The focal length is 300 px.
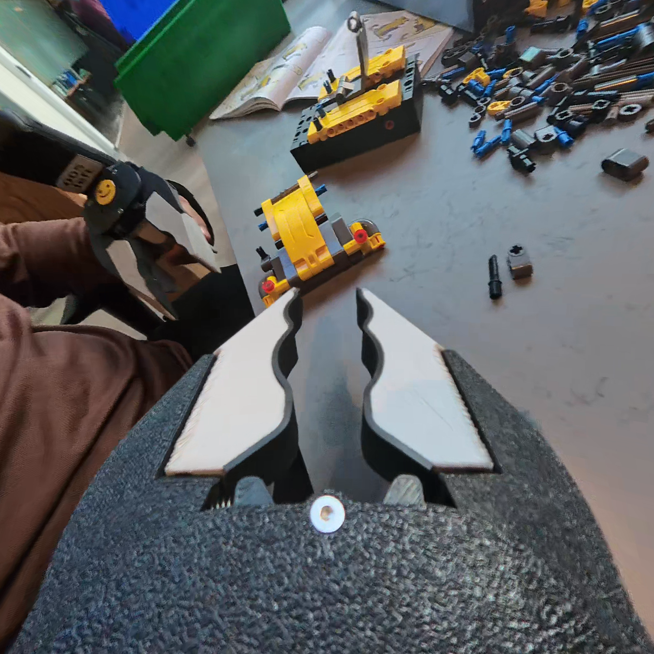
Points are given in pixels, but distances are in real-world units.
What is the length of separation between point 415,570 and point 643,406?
110 mm

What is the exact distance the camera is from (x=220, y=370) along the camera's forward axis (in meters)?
0.09

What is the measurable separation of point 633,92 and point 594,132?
2.3cm

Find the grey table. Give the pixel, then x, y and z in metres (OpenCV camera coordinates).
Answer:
[514, 371], at (0.078, 0.019, 0.124)

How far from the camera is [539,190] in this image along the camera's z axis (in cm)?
15.3

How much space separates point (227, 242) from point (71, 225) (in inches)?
51.93

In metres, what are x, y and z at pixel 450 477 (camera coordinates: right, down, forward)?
(0.025, 0.031, 0.062)

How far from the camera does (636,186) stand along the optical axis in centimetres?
13.2

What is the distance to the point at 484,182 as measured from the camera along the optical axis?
0.17m

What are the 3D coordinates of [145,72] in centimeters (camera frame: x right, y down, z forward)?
(-26.2, -36.7, 42.9)

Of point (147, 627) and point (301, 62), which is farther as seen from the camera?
point (301, 62)

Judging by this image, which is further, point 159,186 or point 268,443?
point 159,186

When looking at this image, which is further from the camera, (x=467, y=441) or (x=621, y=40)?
(x=621, y=40)

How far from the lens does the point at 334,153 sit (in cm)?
24.6

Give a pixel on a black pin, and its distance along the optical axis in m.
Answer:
(494, 276), 0.141 m

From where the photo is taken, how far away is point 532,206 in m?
0.15

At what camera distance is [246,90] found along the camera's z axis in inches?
16.69

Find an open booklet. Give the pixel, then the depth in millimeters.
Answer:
(301,70), 359 millimeters

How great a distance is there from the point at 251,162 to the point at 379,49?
17.3 centimetres

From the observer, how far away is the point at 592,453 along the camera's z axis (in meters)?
0.10
